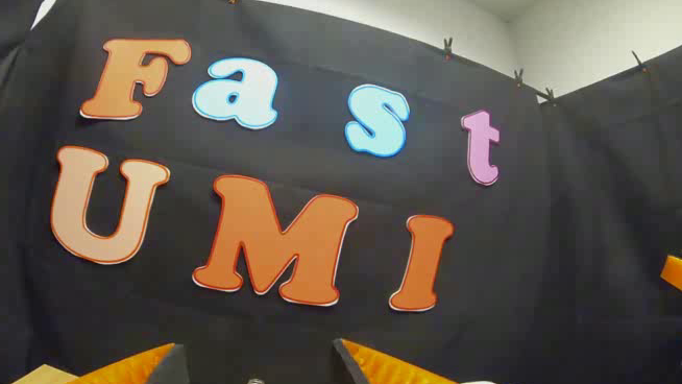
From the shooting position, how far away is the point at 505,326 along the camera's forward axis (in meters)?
0.971

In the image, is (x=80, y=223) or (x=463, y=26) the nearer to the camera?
(x=80, y=223)

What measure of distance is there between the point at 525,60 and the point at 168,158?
2858mm

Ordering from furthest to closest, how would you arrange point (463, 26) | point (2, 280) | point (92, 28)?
point (463, 26), point (92, 28), point (2, 280)

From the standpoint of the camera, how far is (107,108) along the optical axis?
2.318 ft

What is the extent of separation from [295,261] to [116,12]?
1.049 metres

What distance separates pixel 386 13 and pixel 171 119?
201.9 cm

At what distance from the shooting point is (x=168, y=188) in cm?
71.9

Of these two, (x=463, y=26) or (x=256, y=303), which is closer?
(x=256, y=303)

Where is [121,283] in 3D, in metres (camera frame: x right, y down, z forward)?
(-0.517, 0.265, 0.654)

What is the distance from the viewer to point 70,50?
2.246 feet

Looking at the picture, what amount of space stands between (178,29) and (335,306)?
1.007 m

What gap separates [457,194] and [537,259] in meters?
0.472

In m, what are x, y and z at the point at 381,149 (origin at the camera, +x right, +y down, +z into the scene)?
(0.109, -0.124, 0.873)

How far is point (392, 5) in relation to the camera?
2145 mm

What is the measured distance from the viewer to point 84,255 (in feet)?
2.066

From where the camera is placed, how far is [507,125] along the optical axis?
1023mm

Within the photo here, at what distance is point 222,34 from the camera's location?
84.9 centimetres

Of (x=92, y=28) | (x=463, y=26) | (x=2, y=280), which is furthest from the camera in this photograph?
(x=463, y=26)

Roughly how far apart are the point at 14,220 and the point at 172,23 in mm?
829

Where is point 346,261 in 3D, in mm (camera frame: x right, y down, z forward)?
(19, 195, 819)

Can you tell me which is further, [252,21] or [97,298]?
[252,21]

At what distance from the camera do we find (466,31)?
2.316m
